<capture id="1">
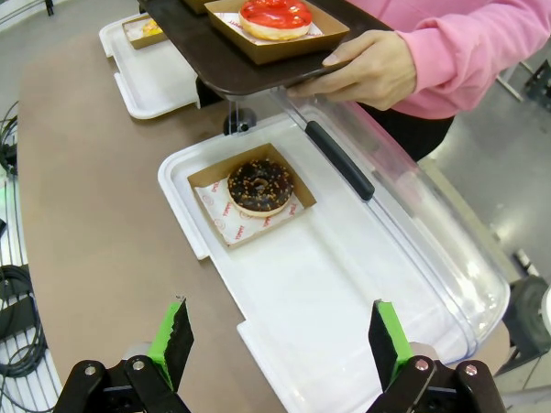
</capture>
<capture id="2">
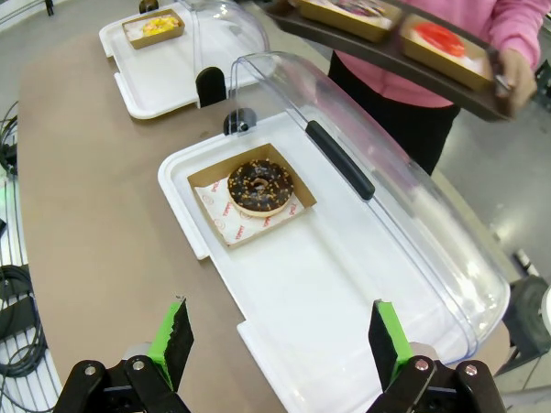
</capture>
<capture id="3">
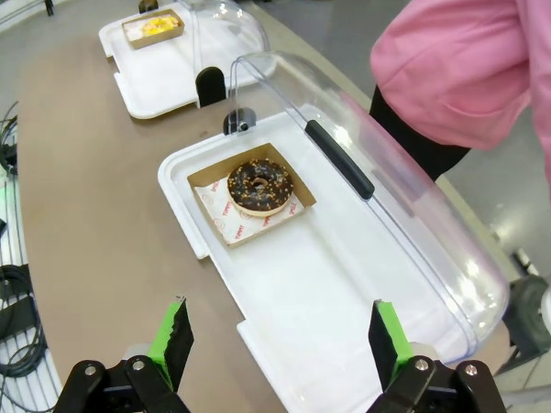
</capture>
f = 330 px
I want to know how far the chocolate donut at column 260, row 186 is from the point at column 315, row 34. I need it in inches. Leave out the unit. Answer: 93.7
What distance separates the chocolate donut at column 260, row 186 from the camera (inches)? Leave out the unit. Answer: 18.7
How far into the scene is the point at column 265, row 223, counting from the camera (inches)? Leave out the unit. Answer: 18.4
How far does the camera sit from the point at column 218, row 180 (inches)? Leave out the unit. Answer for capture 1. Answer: 19.7
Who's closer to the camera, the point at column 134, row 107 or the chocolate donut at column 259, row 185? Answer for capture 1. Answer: chocolate donut at column 259, row 185
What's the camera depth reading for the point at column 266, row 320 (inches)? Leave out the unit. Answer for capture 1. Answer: 15.6
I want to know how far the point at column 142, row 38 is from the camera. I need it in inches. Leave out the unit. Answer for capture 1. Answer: 26.7
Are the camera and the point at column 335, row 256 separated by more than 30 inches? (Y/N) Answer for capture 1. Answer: N
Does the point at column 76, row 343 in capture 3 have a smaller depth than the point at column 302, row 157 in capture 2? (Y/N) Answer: Y
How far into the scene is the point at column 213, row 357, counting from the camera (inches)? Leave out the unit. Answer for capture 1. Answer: 14.8
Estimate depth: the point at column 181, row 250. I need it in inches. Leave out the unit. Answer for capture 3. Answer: 17.6
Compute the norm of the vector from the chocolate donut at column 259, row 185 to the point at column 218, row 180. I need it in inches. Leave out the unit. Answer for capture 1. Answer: 2.7
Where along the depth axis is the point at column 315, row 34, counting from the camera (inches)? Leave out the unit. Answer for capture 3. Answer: 94.8
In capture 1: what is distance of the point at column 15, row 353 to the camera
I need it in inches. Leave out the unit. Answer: 17.6
